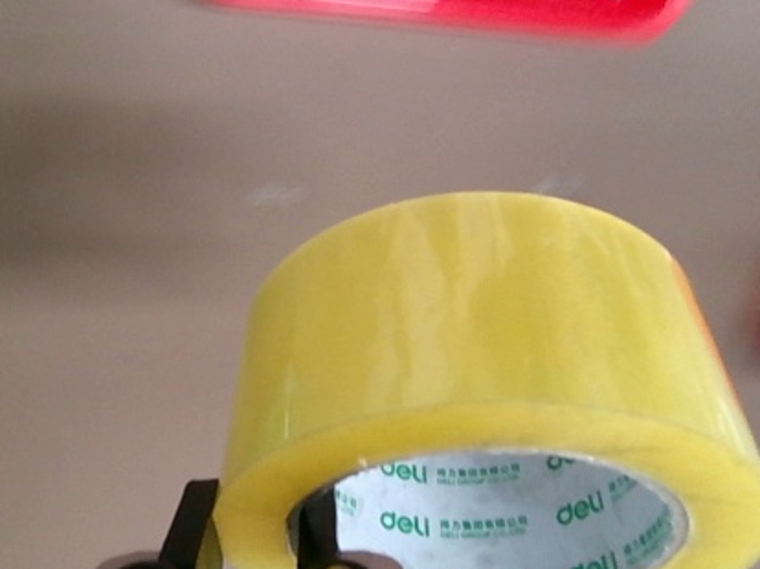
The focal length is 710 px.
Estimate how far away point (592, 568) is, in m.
0.158
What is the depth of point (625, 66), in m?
0.501
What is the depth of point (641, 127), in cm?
52.8
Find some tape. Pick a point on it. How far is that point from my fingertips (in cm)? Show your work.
Where the fingertips would meet: pixel (260, 521), depth ≈ 16.4 cm
Tape: pixel (489, 368), depth ≈ 10.8 cm
Ahead = object depth − fingertip depth = 10.8 − 16.4 = -5.6 cm
Right of the fingertips ≈ 3.8 cm
Down from the fingertips ≈ -4.5 cm
Total distance = √(ahead² + right² + down²) = √((-5.6)² + 3.8² + (-4.5)²) = 8.1 cm
